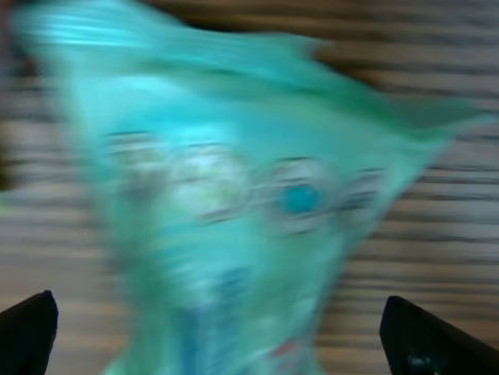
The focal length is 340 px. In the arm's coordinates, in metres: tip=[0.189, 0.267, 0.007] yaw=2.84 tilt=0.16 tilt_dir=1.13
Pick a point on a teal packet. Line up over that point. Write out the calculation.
Teal packet: pixel (254, 158)
Spot straight below the gripper: (218, 311)
Offset right in the picture ~ 0.006 m
Offset up in the picture ~ 0.050 m
Picture right, in the arm's axes = (cos(yaw), sin(yaw)) = (cos(2.84), sin(2.84)) = (-0.955, 0.297)
Picture up, in the arm's axes = (-sin(yaw), cos(yaw)) = (-0.297, -0.955)
Move = offset right * picture right + offset up * picture up = 0.006 * (-0.955, 0.297) + 0.050 * (-0.297, -0.955) = (-0.021, -0.046) m
New position = tip + move = (0.189, 0.267) + (-0.021, -0.046) = (0.168, 0.221) m
Length of the move = sqrt((-0.021)**2 + (-0.046)**2) = 0.051 m
Lined up before the move (within 0.02 m)? 0.051 >= 0.02, so no
